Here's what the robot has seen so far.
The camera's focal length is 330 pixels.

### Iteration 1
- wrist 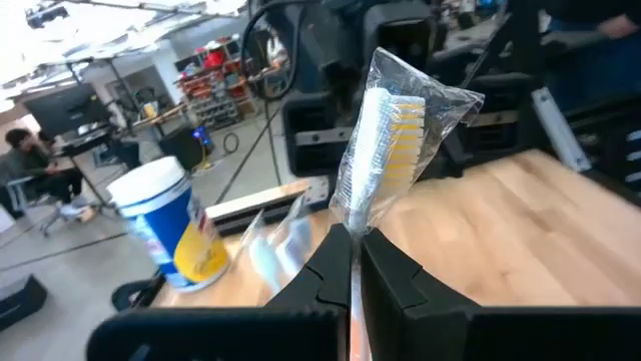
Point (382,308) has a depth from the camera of 7.4 cm.

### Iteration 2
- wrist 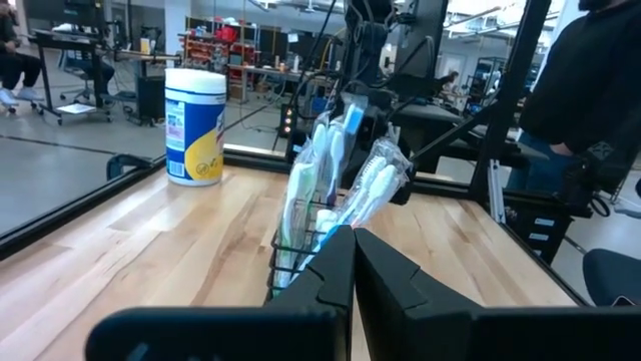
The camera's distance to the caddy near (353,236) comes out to 9.7 cm.
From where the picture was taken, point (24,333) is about 32.0 cm away.
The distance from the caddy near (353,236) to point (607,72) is 129.7 cm.
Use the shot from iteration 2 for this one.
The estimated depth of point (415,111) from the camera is 134.0 cm.
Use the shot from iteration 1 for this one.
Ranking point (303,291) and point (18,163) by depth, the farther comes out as point (18,163).
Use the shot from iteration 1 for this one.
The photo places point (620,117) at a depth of 65.4 cm.
